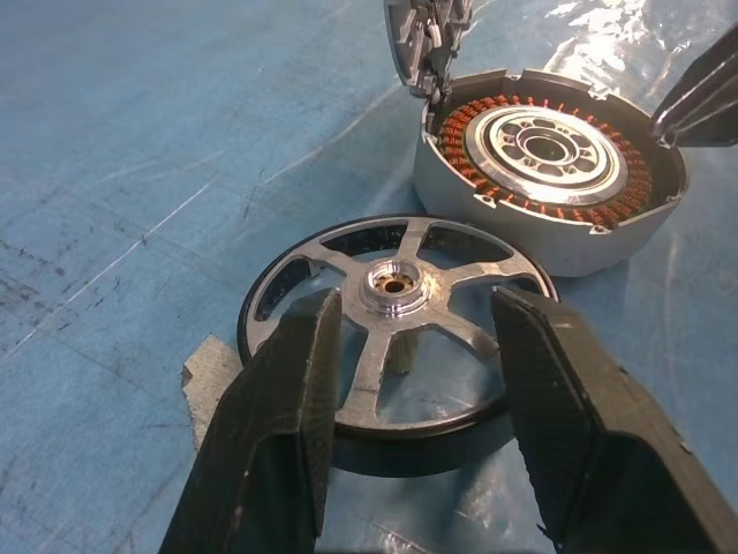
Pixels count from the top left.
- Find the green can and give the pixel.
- no green can in view
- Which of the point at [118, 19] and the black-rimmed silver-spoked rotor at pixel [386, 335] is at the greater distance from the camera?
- the point at [118, 19]
